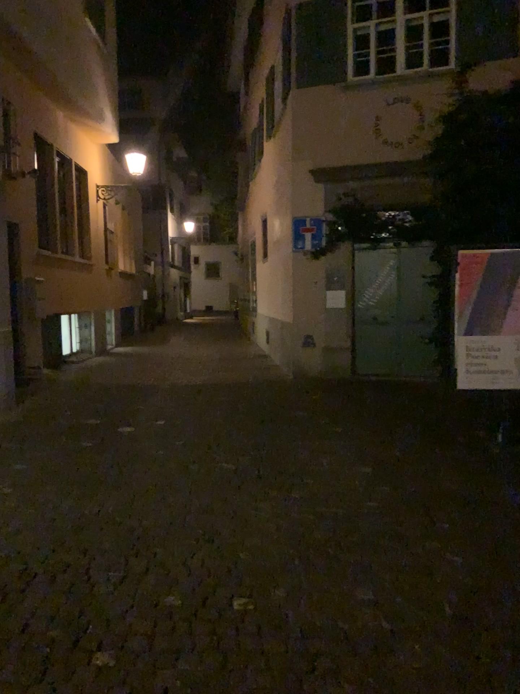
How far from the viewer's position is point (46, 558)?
3.26 meters

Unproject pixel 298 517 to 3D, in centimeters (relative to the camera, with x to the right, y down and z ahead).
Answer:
(27, 122, 394)

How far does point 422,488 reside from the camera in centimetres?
447

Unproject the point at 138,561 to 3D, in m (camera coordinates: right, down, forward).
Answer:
(-0.68, 1.26, 3.27)

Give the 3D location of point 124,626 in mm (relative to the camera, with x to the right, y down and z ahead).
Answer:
(-620, 1322, 2662)

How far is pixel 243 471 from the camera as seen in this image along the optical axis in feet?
15.9

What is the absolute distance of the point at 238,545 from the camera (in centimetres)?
353

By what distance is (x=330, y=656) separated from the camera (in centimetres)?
252

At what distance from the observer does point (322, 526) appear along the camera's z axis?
151 inches

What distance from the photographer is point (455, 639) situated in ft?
8.69

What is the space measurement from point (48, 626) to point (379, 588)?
5.51 feet

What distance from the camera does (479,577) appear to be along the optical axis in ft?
10.6

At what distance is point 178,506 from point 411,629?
1.86 m

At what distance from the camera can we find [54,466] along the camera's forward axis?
4820 mm
